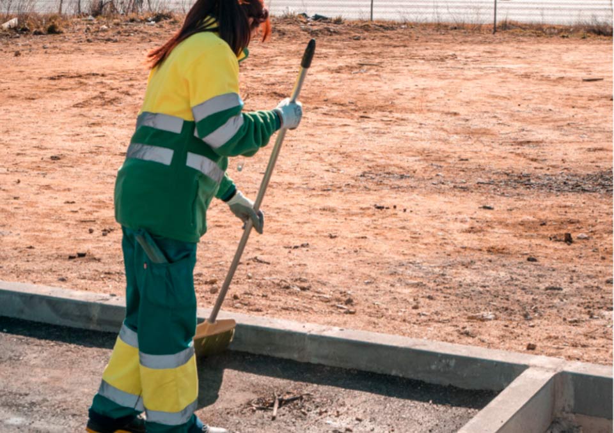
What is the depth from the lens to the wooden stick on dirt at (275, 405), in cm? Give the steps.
Edges: (278, 395), (272, 420)
Actual size parallel to the image plane ~ 11.5 cm
Size in pixels = sqrt((278 - 272)**2 + (420 - 395)**2) = 26 px
Focal length ~ 960 px
Distance from the camera = focal length * actual size / size in pixels = 960 * 11.5 / 26 = 424.6 cm
